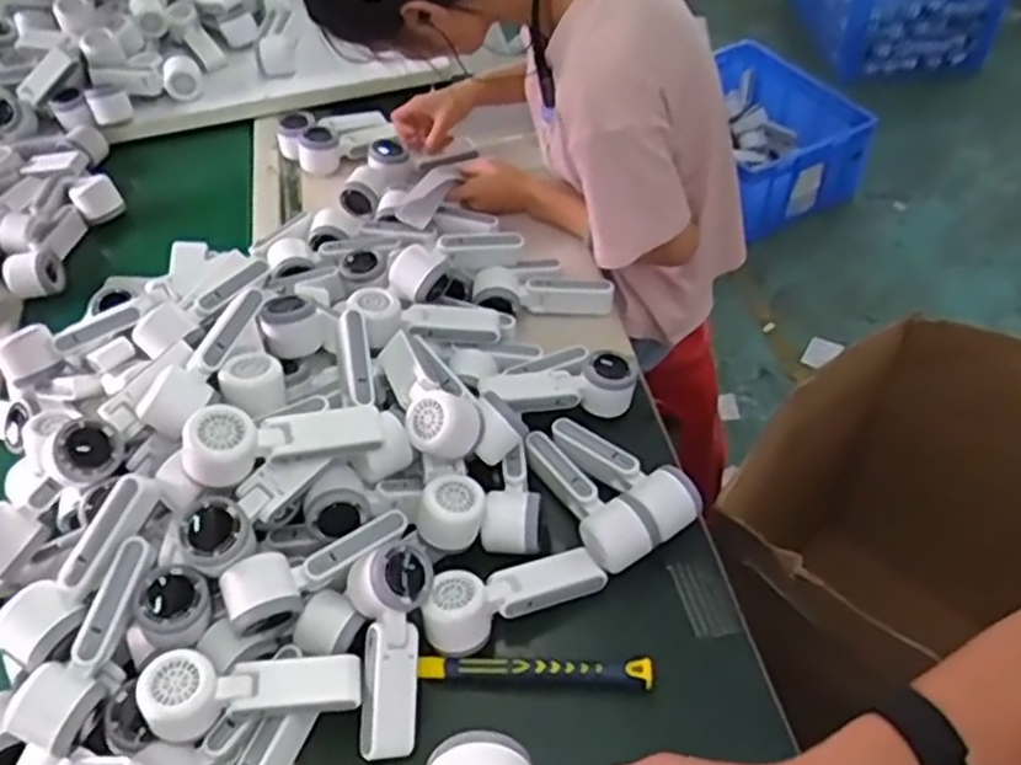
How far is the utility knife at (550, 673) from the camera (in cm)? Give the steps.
Edges: (417, 673), (656, 673)
True size across the view ~ 20.5 cm
Apparent size = 656 - 417 = 239 px
Focal length ~ 830 px
Distance from the camera = focal length * true size / apparent size = 830 * 20.5 / 239 = 71.2 cm
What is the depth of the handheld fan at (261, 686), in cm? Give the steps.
Edges: (136, 695), (361, 695)
True size across the view ~ 18.1 cm
Apparent size = 361 - 136 = 225 px
Distance from the camera = focal length * true size / apparent size = 830 * 18.1 / 225 = 66.8 cm
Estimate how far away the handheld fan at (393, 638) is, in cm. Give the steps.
Edges: (395, 540), (370, 761)
True size across the view ~ 18.7 cm
Apparent size = sqrt((395 - 370)**2 + (761 - 540)**2) = 222 px
Distance from the camera = focal length * true size / apparent size = 830 * 18.7 / 222 = 69.9 cm
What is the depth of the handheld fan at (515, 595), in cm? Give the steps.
Edges: (422, 615), (607, 581)
True size across the view ~ 16.8 cm
Apparent size = sqrt((607 - 422)**2 + (615 - 581)**2) = 188 px
Distance from the camera = focal length * true size / apparent size = 830 * 16.8 / 188 = 74.2 cm
